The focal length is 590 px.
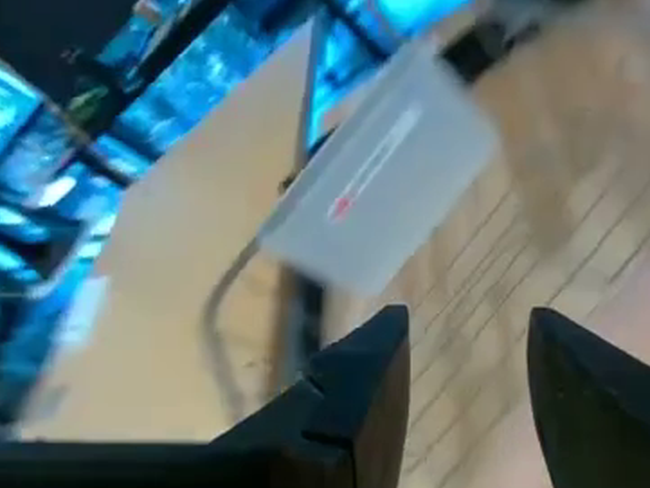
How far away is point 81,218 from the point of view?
211.1 cm

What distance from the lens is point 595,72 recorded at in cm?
48.3

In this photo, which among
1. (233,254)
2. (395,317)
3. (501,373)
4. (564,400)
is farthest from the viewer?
(233,254)

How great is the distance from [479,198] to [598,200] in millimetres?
122

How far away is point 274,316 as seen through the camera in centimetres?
69.3

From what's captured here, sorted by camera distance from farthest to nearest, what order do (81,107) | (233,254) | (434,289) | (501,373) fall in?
(81,107) > (233,254) > (434,289) > (501,373)

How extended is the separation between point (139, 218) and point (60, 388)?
1.298 feet

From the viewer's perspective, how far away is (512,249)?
1.505 ft

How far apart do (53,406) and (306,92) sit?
724mm

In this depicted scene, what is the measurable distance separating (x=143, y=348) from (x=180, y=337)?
12.2 centimetres

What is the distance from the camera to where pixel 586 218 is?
1.362ft

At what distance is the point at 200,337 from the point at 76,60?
5.553 ft

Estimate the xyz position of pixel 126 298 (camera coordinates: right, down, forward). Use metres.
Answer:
(-0.358, 0.099, 1.126)

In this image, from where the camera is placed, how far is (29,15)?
2.99 m

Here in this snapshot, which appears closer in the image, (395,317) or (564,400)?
(564,400)

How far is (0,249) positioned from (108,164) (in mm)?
627

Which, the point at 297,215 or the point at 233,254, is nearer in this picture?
the point at 297,215

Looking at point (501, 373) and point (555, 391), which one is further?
point (501, 373)

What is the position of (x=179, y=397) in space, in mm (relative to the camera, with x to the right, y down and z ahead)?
(-180, 193, 764)

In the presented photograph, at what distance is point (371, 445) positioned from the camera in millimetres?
69

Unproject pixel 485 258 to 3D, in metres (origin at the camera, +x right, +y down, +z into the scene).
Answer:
(0.135, 0.012, 0.476)

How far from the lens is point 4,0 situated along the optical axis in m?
2.96

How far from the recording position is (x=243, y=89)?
1.29 metres
